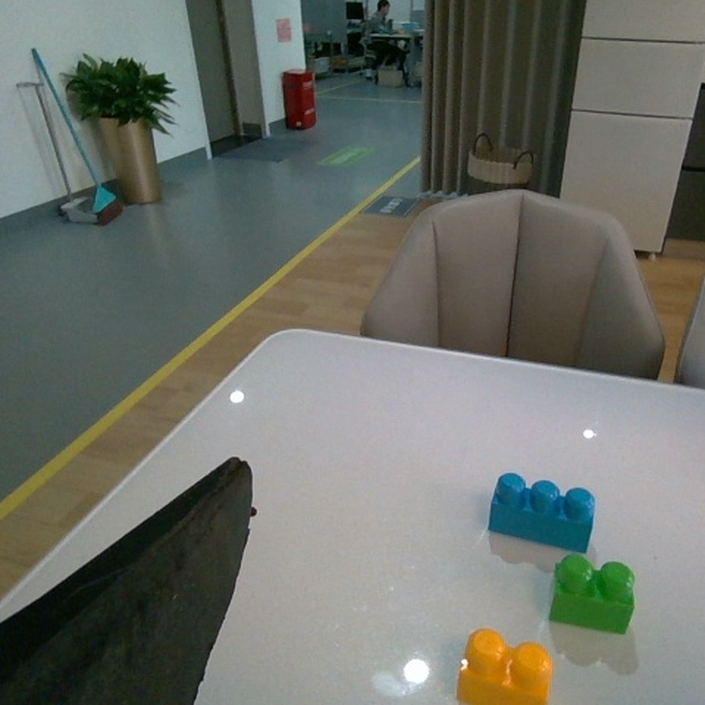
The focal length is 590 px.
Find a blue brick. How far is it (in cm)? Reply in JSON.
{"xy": [542, 514], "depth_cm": 54.3}
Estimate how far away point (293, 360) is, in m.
0.85
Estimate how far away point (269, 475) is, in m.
0.65
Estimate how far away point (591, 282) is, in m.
0.90
